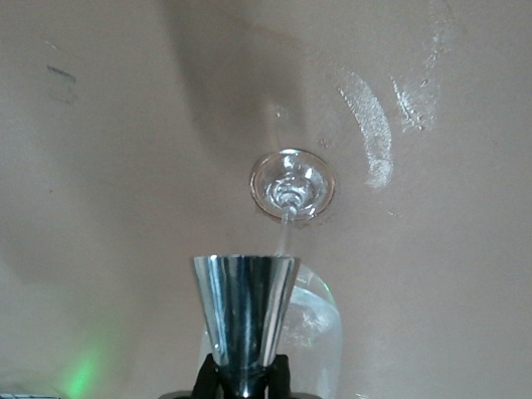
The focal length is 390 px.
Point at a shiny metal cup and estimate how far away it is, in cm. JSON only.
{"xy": [245, 290], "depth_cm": 12.6}
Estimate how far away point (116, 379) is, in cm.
61.9
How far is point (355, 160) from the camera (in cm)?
29.5
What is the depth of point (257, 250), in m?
0.38
